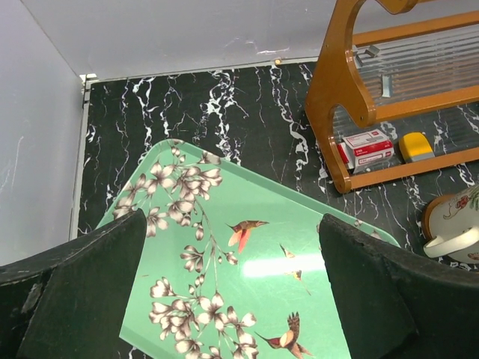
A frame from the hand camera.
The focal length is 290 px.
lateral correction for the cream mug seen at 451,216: right
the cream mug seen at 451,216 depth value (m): 0.406
